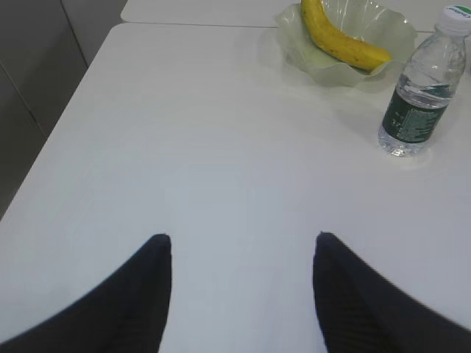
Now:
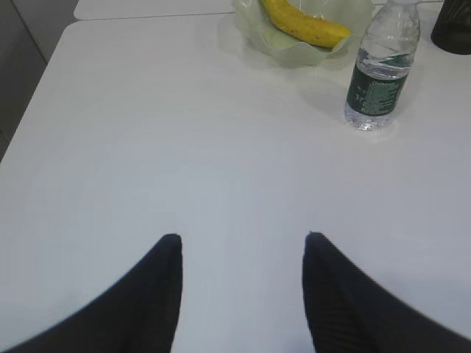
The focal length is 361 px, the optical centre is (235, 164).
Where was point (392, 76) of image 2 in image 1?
[431, 106]
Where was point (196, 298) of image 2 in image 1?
[215, 304]
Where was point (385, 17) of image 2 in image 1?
[431, 46]
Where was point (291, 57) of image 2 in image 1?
[329, 76]
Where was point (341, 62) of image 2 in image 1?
[378, 86]
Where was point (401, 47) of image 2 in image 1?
[444, 78]
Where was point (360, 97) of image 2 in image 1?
[396, 122]
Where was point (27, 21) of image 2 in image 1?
[73, 18]
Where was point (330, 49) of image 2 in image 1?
[369, 72]
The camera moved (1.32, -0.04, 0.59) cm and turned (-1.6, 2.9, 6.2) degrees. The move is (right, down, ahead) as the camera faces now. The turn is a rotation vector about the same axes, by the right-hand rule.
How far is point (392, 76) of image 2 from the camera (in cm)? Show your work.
Match in image 1: (431, 106)
Lens distortion: small
With the camera's turn undone = (431, 106) rotated by (1.6, -2.9, -6.2) degrees = (401, 78)
Disparity in x = 401 - 392 = 9 px, too small to triangulate
Depth by eye ~ 39.4 cm
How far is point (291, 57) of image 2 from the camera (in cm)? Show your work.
Match in image 1: (329, 76)
Lens distortion: small
With the camera's turn undone = (329, 76) rotated by (1.6, -2.9, -6.2) degrees = (300, 58)
Disparity in x = 300 - 291 = 9 px, too small to triangulate
Depth by eye ~ 53.1 cm
